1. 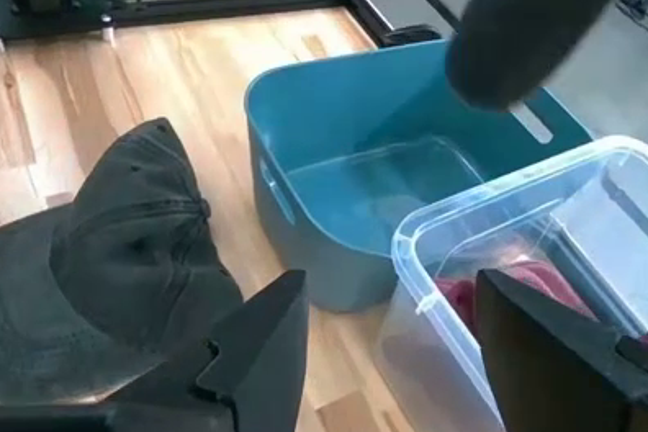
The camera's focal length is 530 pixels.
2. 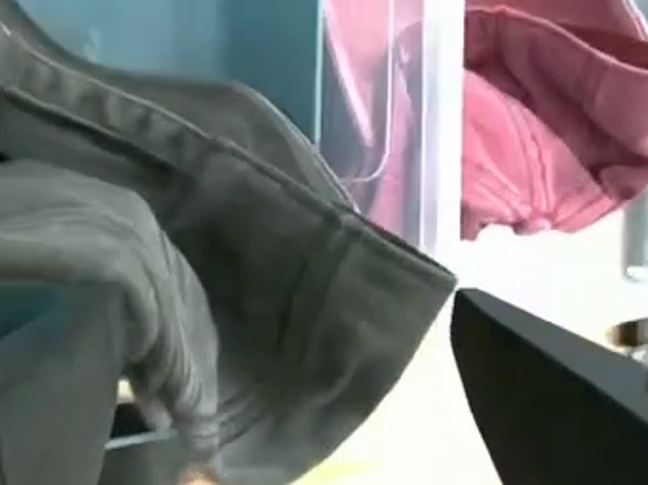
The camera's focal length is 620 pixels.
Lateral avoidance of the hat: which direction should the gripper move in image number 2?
left
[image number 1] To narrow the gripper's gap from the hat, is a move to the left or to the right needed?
left
